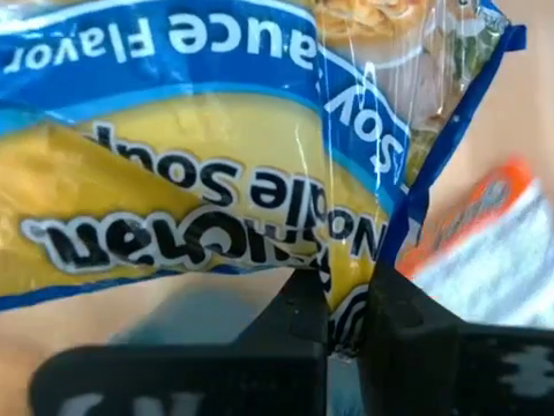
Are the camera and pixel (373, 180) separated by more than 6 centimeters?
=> yes
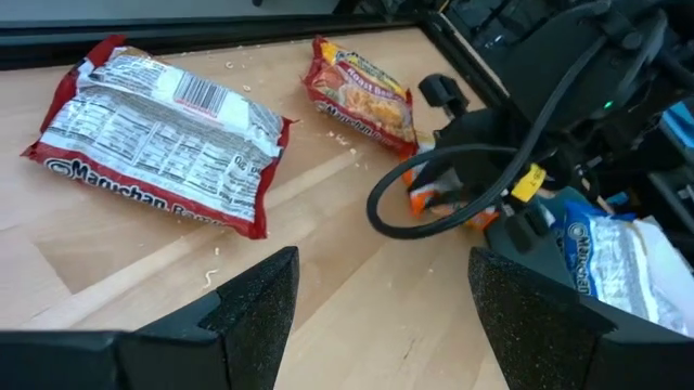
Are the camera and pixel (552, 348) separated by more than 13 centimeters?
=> no
